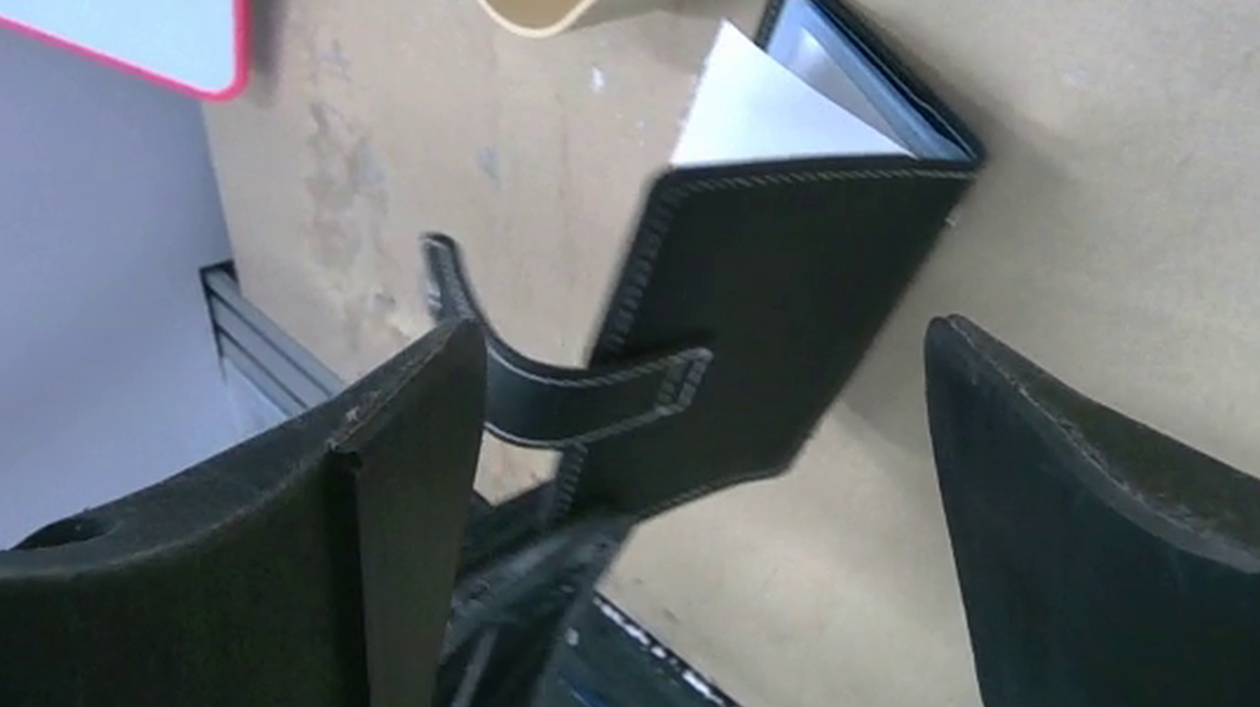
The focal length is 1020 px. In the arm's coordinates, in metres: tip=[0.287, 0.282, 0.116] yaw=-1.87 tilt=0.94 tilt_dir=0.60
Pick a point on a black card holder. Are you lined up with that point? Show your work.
Black card holder: pixel (781, 244)
Going straight down, the gripper lands at: (1066, 185)
Error right in the image ≈ -0.023 m
Error up in the image ≈ -0.004 m
Image right, in the arm's axes = (cos(yaw), sin(yaw)) = (cos(-1.87), sin(-1.87)) = (-0.295, -0.956)
Image up, in the arm's axes = (-sin(yaw), cos(yaw)) = (0.956, -0.295)
Move = error right * image right + error up * image up = -0.023 * (-0.295, -0.956) + (-0.004) * (0.956, -0.295) = (0.003, 0.023) m
Goal = tip + move = (0.287, 0.282) + (0.003, 0.023) = (0.290, 0.305) m
Distance to move = sqrt(0.003^2 + 0.023^2) = 0.023 m
Lined up (within 0.02 m)? 0.023 >= 0.02, so no
